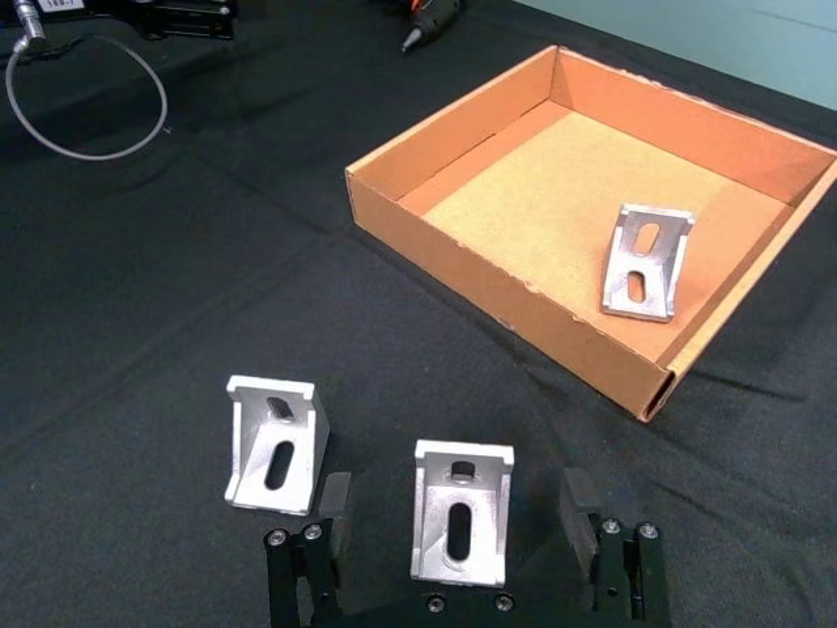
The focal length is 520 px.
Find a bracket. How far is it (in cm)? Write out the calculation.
Pixel: (280, 424)
Opposite edges: (233, 441), (323, 451)
Size in pixels = sqrt((323 - 233)^2 + (451 - 441)^2) = 91 px
Actual size ≈ 3.7 cm
Distance = focal length * actual size / size in pixels = 520 * 3.7 / 91 = 21.1 cm
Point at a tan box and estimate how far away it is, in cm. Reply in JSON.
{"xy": [501, 192], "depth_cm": 33.1}
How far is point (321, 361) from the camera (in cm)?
25.8
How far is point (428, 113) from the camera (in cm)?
39.5
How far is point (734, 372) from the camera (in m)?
0.248
